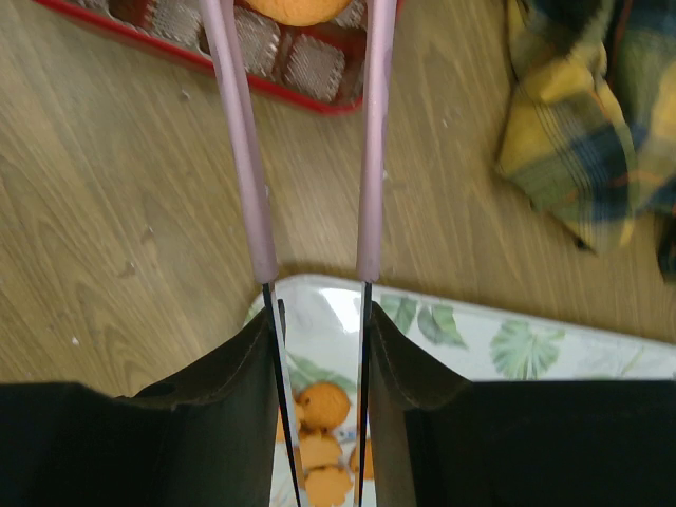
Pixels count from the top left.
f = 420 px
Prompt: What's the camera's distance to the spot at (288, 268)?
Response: 300 mm from the camera.

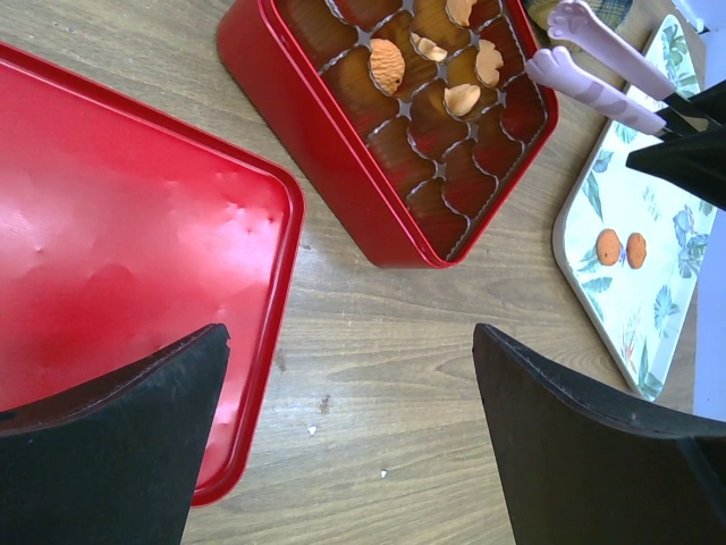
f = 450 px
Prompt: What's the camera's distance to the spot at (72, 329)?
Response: 200 mm from the camera.

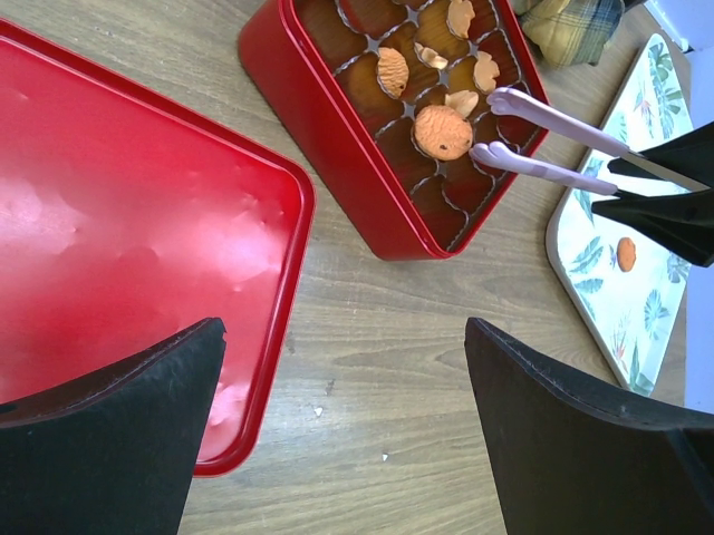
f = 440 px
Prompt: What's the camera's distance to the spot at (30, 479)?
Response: 65 mm from the camera.

